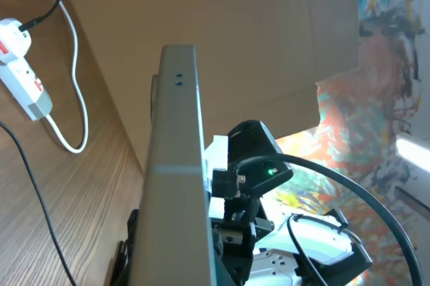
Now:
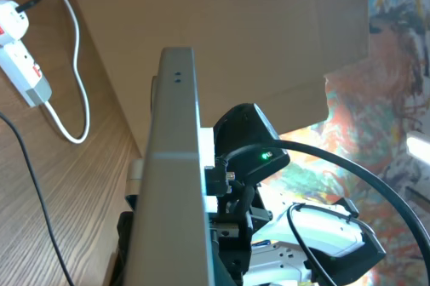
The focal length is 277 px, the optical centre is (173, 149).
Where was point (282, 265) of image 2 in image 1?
[274, 273]
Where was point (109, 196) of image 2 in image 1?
[107, 202]
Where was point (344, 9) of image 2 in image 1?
[335, 20]
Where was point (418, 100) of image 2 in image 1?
[407, 102]
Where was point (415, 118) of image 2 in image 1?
[404, 120]
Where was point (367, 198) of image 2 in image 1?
[358, 198]
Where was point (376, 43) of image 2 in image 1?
[368, 46]
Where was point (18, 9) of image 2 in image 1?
[21, 28]
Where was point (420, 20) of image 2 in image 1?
[410, 24]
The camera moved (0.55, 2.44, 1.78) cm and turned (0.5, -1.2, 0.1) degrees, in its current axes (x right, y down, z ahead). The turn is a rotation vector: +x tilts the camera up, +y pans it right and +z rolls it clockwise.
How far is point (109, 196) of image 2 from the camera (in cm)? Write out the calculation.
Match in image 1: (107, 202)
Lens distortion: small
Without the rotation = (107, 202) rotated by (-0.5, 1.2, -0.1) degrees = (113, 204)
Parallax in y = 204 − 196 = 8 px, too small to triangulate
Depth ≈ 63.8 cm
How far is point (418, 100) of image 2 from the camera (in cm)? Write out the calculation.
Match in image 1: (407, 102)
Lens distortion: small
Without the rotation = (407, 102) rotated by (-0.5, 1.2, -0.1) degrees = (417, 103)
Parallax in y = 103 − 100 = 3 px, too small to triangulate
Depth ≈ 232.3 cm
